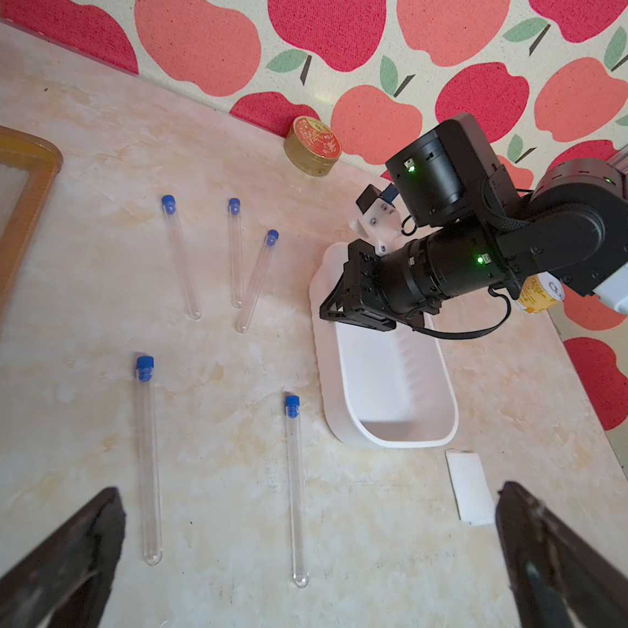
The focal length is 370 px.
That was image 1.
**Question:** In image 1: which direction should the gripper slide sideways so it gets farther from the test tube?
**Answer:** Right.

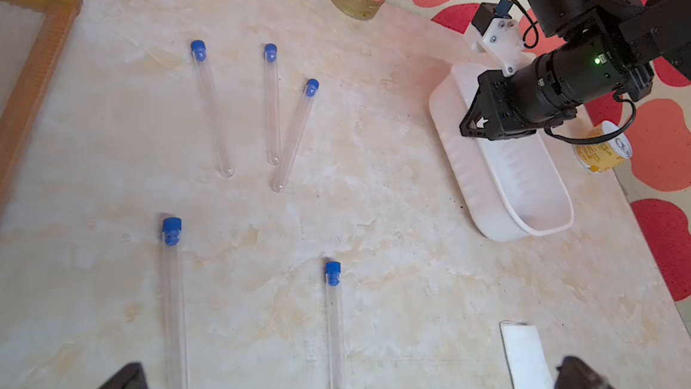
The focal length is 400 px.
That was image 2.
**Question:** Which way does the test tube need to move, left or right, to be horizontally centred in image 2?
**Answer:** Right.

